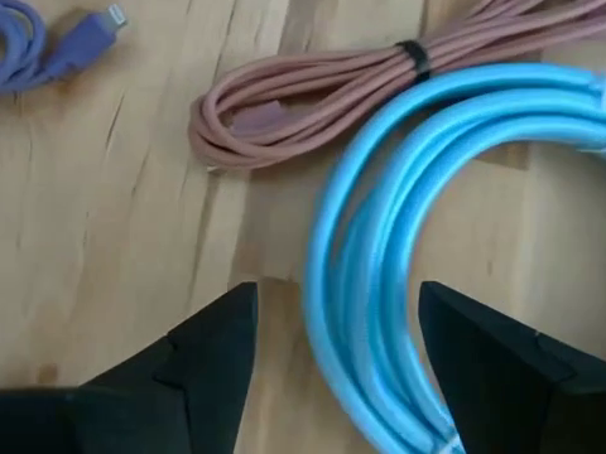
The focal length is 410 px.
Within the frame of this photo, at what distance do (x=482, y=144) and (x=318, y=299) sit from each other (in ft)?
0.215

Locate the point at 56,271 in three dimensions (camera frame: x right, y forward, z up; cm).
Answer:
(-7.4, 12.2, -1.3)

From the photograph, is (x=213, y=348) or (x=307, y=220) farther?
(x=307, y=220)

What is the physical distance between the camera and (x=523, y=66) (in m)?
0.120

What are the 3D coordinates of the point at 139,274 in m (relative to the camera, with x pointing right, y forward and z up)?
(-0.049, 0.123, -0.014)

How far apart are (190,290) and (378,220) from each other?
0.060 metres

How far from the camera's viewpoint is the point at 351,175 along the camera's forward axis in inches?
4.50

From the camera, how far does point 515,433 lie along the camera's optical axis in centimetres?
6.7

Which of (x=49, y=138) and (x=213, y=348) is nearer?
(x=213, y=348)

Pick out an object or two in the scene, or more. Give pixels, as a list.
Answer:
- dusty pink cable (311, 93)
- light blue cable (463, 227)

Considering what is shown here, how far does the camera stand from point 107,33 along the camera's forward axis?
0.401 feet

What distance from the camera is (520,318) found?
127 millimetres

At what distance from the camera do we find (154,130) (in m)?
0.128

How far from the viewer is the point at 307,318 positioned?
0.107m

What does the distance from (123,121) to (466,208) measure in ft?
0.367

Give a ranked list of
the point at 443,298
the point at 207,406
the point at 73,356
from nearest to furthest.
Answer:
the point at 207,406 → the point at 443,298 → the point at 73,356

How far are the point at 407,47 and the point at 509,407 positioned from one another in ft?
0.340

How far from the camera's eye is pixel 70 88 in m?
0.128
